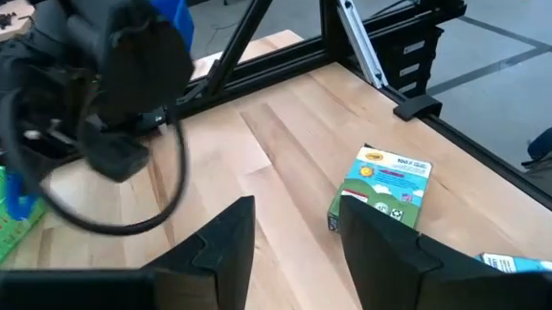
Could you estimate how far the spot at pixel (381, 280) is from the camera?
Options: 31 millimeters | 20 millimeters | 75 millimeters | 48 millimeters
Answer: 75 millimeters
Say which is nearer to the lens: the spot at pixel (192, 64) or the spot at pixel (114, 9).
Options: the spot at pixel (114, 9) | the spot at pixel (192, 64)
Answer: the spot at pixel (114, 9)
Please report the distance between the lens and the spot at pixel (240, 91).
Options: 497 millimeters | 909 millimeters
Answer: 497 millimeters
